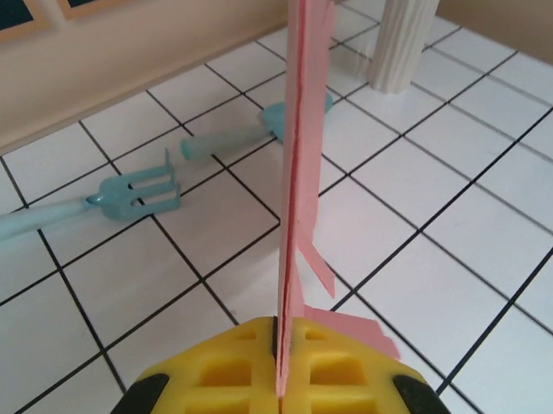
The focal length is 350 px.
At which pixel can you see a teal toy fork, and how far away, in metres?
(136,192), 0.386 metres

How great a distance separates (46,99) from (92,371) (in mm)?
356

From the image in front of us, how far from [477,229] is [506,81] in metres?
0.284

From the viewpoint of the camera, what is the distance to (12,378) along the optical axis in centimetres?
28.1

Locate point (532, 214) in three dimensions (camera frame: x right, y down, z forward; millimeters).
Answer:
(271, 8, 368)

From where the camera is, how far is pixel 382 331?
30.0 centimetres

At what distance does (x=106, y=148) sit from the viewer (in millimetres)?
433

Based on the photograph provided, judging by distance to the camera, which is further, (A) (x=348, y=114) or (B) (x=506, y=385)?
(A) (x=348, y=114)

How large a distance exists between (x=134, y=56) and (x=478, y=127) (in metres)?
0.478

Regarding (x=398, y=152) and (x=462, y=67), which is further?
(x=462, y=67)

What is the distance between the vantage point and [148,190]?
1.280ft

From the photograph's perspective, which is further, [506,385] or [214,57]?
[214,57]

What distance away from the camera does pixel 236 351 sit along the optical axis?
72 millimetres

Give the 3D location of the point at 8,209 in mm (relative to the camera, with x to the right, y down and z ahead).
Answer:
(-294, 3, 381)

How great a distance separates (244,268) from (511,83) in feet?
1.538

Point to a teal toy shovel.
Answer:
(251,133)

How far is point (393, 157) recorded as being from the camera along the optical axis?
1.377 feet

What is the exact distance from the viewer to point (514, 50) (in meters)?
0.552

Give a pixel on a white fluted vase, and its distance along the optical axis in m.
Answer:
(402, 37), 0.425 m

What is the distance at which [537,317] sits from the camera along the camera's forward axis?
0.304m
